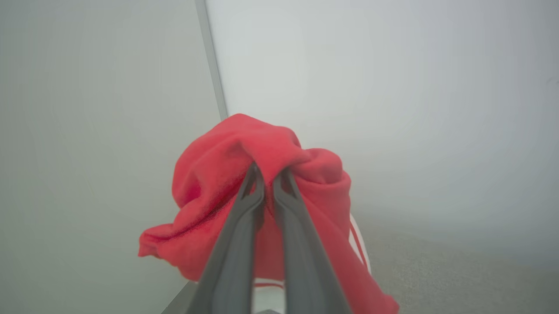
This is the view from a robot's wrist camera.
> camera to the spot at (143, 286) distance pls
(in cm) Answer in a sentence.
The depth of the spot at (143, 286) is 47.6 cm.
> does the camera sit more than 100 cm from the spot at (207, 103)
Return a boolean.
False
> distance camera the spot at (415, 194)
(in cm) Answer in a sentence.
The range from the camera to the spot at (415, 194) is 47.6 cm.
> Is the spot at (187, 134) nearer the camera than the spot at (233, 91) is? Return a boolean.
True
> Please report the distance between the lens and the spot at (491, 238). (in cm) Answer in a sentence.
From the viewpoint of this photo, the spot at (491, 238) is 43.1 cm away.
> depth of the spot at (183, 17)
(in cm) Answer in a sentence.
The camera's distance to the spot at (183, 17) comes out to 46.8 cm.
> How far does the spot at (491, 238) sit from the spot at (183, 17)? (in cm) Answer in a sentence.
The actual distance between the spot at (183, 17) and the spot at (491, 238) is close to 83.1 cm.
